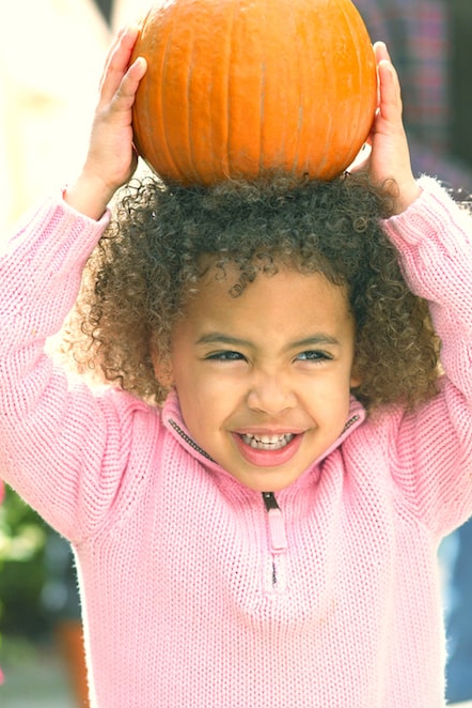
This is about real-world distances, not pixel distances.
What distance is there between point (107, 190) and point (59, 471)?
46 cm

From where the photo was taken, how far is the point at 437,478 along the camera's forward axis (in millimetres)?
2327

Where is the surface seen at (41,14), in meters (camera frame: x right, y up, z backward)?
(-0.60, 1.04, -4.24)

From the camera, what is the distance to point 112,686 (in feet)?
7.65

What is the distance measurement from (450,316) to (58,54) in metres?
2.31

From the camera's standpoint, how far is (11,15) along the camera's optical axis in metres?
4.25

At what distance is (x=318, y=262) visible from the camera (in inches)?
86.2

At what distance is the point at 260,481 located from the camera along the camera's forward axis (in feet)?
7.34

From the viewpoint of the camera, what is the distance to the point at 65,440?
88.9 inches

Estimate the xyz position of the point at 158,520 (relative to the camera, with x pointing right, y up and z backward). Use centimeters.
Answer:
(-13, -28, -229)

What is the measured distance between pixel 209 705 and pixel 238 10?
43.8 inches

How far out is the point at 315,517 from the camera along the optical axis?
7.54 ft

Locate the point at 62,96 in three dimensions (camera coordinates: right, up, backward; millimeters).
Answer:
(-521, 772, -4135)

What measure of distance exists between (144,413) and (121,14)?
2.26 m

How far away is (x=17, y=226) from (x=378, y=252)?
590 mm

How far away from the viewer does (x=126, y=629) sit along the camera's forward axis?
2305 millimetres

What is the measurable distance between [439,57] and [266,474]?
2194 millimetres

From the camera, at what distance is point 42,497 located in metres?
2.27
